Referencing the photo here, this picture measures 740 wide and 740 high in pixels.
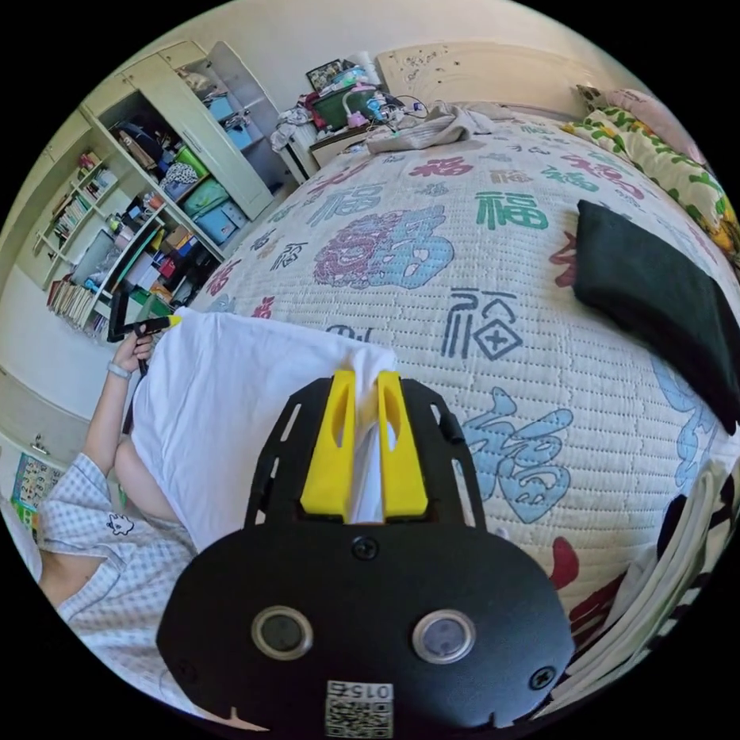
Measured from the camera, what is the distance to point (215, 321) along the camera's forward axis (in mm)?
341

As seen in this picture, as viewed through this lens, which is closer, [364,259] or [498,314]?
[498,314]

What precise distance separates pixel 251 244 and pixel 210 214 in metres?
2.054

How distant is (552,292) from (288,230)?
0.517m

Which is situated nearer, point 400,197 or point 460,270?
point 460,270

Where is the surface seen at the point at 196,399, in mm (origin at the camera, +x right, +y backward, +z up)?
(-278, -292, -45)

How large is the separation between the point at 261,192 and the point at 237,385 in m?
2.741

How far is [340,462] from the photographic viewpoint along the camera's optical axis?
70 mm

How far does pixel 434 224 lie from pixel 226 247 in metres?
2.444

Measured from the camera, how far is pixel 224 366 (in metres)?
0.289

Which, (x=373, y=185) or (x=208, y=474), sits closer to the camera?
(x=208, y=474)

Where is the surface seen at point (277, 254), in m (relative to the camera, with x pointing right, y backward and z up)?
(-0.186, -0.395, 0.235)

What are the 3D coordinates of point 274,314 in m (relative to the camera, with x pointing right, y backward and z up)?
(-0.141, -0.306, 0.082)

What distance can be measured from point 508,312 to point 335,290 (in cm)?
20.0

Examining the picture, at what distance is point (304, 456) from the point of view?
71 mm

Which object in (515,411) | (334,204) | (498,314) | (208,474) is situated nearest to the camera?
(515,411)

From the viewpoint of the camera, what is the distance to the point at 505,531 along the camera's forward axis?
0.371ft

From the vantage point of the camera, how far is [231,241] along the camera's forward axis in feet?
6.050

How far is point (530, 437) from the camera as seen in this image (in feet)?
0.438

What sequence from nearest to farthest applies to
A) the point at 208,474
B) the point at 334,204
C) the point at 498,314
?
the point at 498,314 → the point at 208,474 → the point at 334,204

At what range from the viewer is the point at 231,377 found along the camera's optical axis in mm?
273

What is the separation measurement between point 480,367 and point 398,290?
122 millimetres

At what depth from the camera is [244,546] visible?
0.040 m
